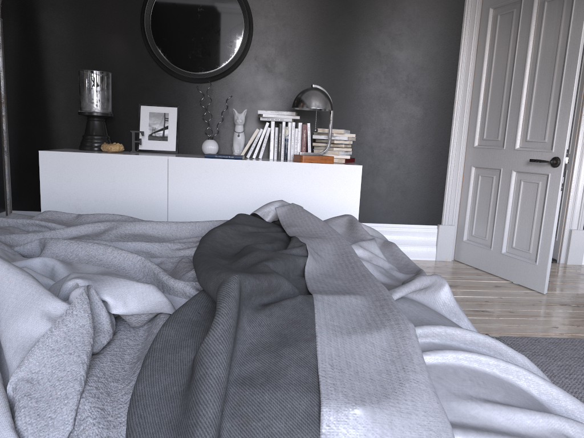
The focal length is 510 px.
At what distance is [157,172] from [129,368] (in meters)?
2.99

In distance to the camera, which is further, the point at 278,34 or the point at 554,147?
the point at 278,34

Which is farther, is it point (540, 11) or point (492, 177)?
point (492, 177)

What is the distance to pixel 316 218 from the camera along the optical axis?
2093 mm

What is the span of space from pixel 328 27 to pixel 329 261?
3.24m

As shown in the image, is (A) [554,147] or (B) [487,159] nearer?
(A) [554,147]

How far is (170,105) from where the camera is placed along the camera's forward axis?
430 centimetres

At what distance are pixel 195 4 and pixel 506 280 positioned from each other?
134 inches

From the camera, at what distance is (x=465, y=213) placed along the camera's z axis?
4.63m

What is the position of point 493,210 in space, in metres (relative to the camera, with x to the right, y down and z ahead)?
(1.72, -0.16, 4.31)

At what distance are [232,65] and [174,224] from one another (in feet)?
8.67

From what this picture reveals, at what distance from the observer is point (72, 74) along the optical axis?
13.8 feet

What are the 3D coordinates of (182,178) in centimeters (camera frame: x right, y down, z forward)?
(-82, -38, 380)

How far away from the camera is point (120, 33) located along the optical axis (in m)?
4.18

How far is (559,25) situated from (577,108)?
132 cm

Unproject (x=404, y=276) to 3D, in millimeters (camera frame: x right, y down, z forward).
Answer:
(394, 166, 1777)

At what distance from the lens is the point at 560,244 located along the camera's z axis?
4903 millimetres

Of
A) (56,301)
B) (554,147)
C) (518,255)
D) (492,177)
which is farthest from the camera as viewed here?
(492,177)

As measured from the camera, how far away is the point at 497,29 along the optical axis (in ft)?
13.9

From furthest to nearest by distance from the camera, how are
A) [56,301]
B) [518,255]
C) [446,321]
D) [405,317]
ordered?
[518,255] > [446,321] > [405,317] > [56,301]

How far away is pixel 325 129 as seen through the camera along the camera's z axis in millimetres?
4084

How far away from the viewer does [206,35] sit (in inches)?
166

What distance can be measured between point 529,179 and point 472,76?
3.74ft
